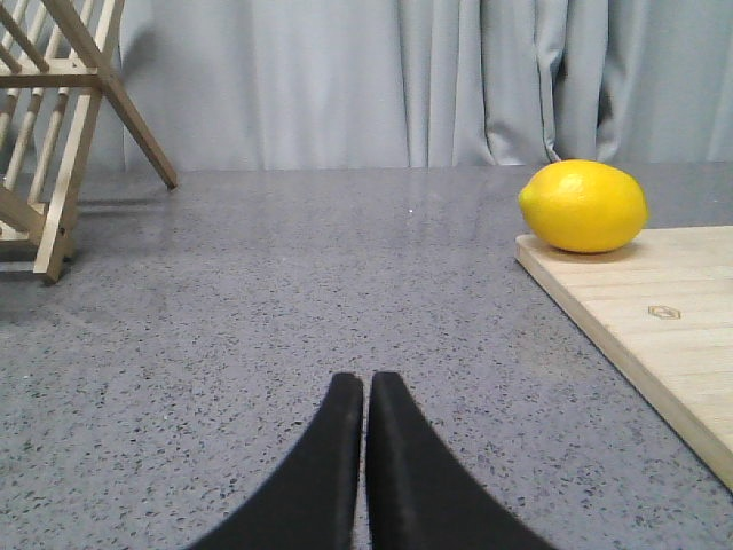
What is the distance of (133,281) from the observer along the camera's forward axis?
41.7cm

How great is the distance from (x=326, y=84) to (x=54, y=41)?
12.10 inches

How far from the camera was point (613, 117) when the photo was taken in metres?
0.74

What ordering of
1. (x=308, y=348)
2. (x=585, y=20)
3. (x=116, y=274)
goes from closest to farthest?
(x=308, y=348) < (x=116, y=274) < (x=585, y=20)

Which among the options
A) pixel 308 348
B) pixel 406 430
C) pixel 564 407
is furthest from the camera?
pixel 308 348

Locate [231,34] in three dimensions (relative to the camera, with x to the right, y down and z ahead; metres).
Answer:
(-0.166, -0.265, 0.696)

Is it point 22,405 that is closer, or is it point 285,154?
point 22,405

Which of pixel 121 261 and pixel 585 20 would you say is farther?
pixel 585 20

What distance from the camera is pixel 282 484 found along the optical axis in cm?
7.3

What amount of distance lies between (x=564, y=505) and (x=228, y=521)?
0.616ft

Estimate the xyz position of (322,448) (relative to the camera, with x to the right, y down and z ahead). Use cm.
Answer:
(-0.7, 2.9, 8.2)

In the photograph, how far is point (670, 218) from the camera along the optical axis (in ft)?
1.76

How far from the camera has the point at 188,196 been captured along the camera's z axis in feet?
2.07

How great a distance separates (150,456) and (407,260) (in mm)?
252

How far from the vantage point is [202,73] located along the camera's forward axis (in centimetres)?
70.5

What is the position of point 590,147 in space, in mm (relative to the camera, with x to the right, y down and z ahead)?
(296, -139, 754)

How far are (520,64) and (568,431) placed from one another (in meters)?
0.56

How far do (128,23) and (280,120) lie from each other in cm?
20.5

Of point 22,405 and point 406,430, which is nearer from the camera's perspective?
point 406,430

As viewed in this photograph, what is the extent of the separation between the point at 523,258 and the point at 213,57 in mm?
481

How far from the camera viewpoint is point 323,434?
8.7 centimetres

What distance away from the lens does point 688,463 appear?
0.23 metres

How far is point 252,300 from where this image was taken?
1.259 feet
